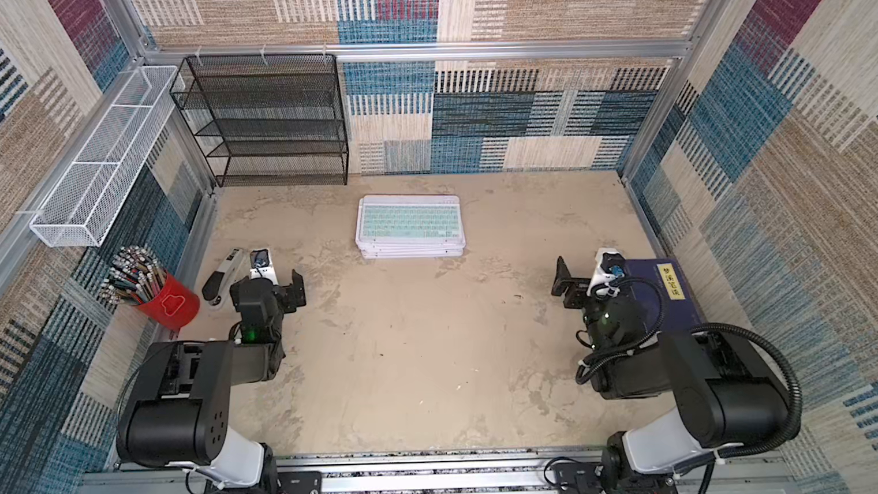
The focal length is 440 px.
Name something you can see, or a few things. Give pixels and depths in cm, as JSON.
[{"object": "black wire shelf rack", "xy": [256, 119], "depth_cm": 112.0}, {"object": "white wire mesh basket", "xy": [88, 197], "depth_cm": 73.3}, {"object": "bundle of pens", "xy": [136, 275], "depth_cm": 83.3}, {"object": "red pen holder cup", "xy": [175, 306], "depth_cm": 89.8}]
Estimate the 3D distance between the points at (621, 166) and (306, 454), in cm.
108.9
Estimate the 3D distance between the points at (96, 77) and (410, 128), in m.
0.685
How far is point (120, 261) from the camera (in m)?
0.847
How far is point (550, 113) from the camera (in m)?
1.131
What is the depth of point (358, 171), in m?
1.261
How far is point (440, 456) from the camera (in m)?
0.815
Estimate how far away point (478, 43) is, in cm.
96.9
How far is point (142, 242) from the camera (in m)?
0.972
